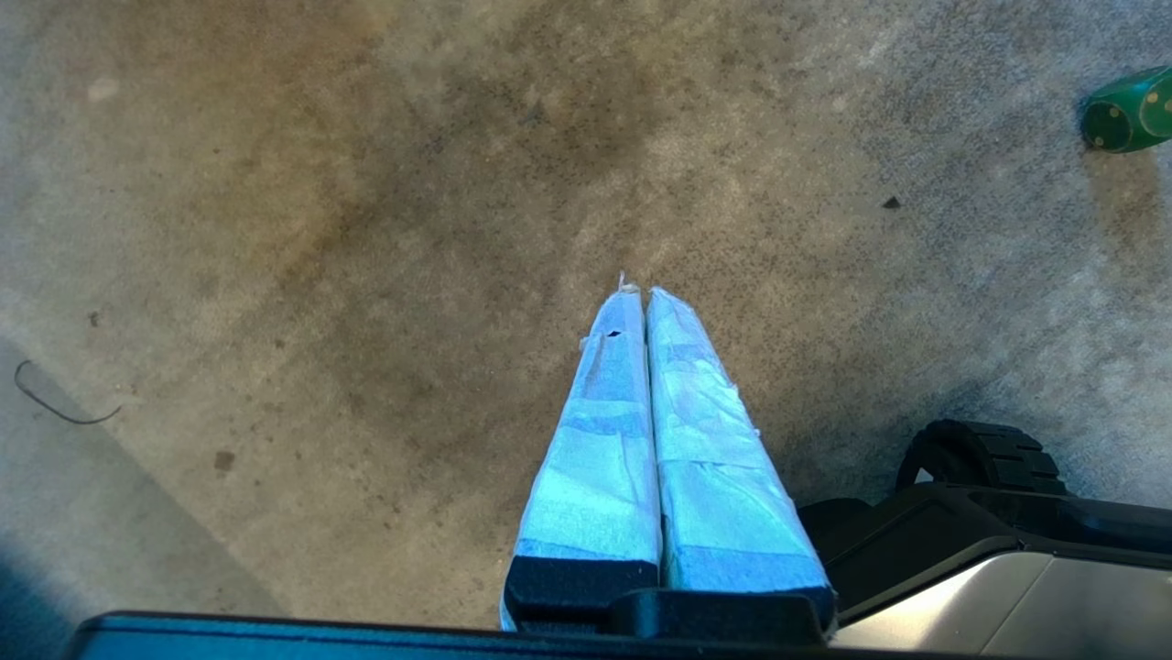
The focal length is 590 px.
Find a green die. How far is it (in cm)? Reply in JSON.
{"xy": [1127, 123], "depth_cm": 44.6}
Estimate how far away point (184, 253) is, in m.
0.53
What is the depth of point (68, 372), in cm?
55.7
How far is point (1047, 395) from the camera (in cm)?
54.5
